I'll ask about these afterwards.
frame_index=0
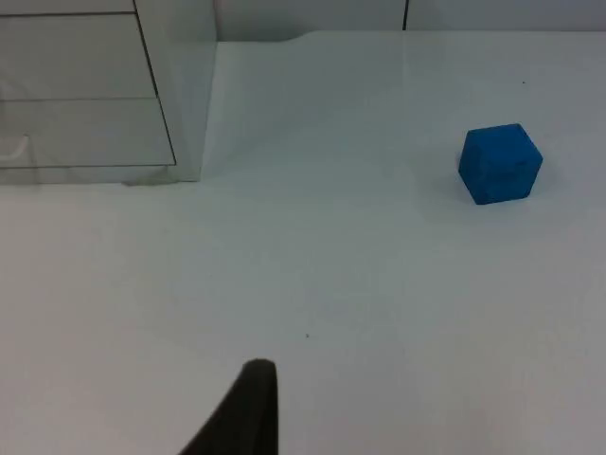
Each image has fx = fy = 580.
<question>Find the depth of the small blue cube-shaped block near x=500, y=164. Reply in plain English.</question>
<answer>As far as I can tell, the small blue cube-shaped block near x=500, y=164 is 49.9 centimeters from the camera.</answer>
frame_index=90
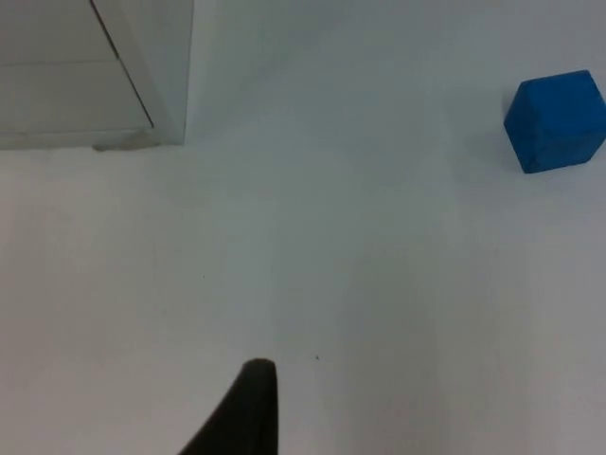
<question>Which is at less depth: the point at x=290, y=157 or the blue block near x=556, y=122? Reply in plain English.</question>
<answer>Of the point at x=290, y=157 and the blue block near x=556, y=122, nearest the camera position is the blue block near x=556, y=122.</answer>
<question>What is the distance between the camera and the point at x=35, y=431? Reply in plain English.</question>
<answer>The depth of the point at x=35, y=431 is 38.0 centimeters.</answer>
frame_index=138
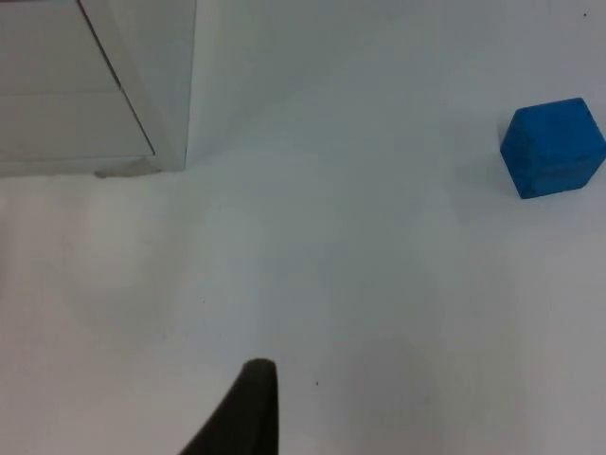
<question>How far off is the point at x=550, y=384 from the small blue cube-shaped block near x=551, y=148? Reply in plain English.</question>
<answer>The vector from the small blue cube-shaped block near x=551, y=148 to the point at x=550, y=384 has a length of 16.0 centimeters.</answer>
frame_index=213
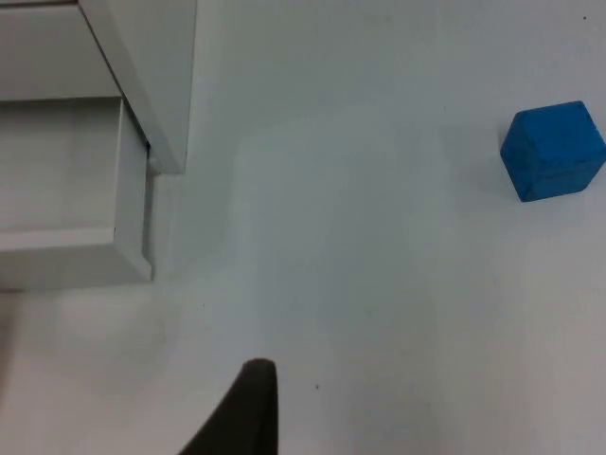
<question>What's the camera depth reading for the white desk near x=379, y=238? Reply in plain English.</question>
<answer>Looking through the camera, the white desk near x=379, y=238 is about 43.7 centimeters away.</answer>
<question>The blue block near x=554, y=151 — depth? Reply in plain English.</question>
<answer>The camera's distance to the blue block near x=554, y=151 comes out to 40.1 centimeters.</answer>
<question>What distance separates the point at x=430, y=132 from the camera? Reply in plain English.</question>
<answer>The point at x=430, y=132 is at a depth of 47.6 centimeters.</answer>
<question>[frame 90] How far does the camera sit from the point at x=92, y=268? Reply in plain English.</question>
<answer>The camera sees the point at x=92, y=268 at a depth of 42.5 centimeters.</answer>
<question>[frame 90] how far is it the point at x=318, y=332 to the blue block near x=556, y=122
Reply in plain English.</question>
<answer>A straight line from the point at x=318, y=332 to the blue block near x=556, y=122 would be 21.6 centimeters long.</answer>
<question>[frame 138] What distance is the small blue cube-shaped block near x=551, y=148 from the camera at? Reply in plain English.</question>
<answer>The distance between the lens and the small blue cube-shaped block near x=551, y=148 is 40.1 centimeters.</answer>
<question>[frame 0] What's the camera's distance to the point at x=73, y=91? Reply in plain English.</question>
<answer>Along the camera's viewing axis, the point at x=73, y=91 is 48.2 centimeters out.</answer>
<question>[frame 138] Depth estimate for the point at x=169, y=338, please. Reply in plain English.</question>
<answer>Relative to the camera, the point at x=169, y=338 sits at a depth of 41.0 centimeters.</answer>
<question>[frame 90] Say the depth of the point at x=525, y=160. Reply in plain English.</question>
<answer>From where the picture was taken, the point at x=525, y=160 is about 43.1 centimeters away.</answer>
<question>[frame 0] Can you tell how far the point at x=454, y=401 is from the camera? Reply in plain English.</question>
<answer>Seen from the camera, the point at x=454, y=401 lies at a depth of 41.5 centimeters.</answer>
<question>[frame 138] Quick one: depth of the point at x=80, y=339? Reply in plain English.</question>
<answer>The distance from the camera to the point at x=80, y=339 is 41.3 centimeters.</answer>
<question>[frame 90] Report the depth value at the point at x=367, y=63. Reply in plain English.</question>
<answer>Measured from the camera, the point at x=367, y=63 is 48.8 centimeters away.</answer>
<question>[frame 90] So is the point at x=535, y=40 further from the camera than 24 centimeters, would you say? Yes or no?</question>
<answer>Yes</answer>
